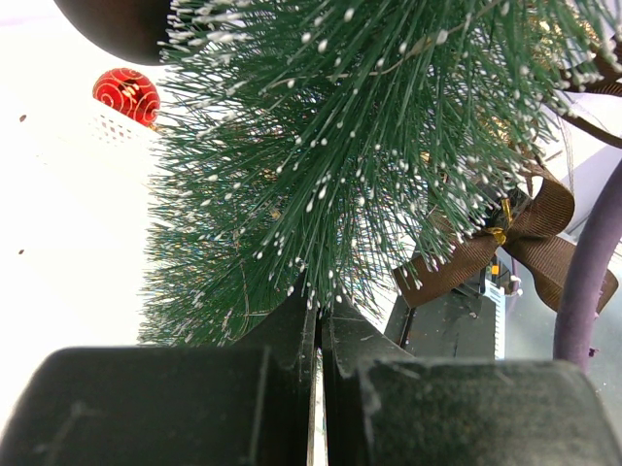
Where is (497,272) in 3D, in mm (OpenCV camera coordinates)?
(296, 63, 618)

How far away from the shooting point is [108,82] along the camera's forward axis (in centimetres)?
45.6

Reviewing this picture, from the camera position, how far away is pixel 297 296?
0.368 feet

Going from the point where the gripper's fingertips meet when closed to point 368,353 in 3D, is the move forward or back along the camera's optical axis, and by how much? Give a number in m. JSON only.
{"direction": "back", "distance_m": 0.075}

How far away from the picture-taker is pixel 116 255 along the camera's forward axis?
0.378 metres

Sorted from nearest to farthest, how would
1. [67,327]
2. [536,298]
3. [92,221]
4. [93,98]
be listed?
[67,327]
[92,221]
[93,98]
[536,298]

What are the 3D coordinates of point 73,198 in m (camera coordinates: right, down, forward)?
(-0.262, -0.038, 0.405)

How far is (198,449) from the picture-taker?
0.029 meters

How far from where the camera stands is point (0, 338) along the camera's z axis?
0.954ft

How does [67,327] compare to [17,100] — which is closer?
[67,327]

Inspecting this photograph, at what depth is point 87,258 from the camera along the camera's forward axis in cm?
36.4

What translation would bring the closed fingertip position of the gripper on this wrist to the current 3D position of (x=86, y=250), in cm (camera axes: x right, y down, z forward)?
(-22.6, -0.2, 21.9)

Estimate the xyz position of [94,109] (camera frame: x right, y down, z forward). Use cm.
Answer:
(-26.4, -14.9, 44.9)

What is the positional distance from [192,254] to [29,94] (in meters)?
0.514

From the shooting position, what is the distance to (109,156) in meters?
0.467

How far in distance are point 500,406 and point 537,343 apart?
604 millimetres

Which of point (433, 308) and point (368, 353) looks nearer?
point (368, 353)

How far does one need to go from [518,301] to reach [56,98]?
2.389 feet

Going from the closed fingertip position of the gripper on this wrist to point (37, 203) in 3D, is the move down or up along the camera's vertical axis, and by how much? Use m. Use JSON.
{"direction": "up", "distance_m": 0.050}

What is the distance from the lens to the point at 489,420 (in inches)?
1.17

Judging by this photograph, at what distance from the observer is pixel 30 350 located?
0.292m

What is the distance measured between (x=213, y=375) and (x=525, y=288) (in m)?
0.691

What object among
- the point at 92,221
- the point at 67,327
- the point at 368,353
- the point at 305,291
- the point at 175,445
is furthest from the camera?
the point at 92,221

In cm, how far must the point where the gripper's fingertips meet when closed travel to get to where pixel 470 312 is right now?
43.0

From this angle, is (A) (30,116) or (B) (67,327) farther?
(A) (30,116)

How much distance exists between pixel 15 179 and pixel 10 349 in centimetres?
19.7

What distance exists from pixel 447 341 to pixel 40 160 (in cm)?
52.0
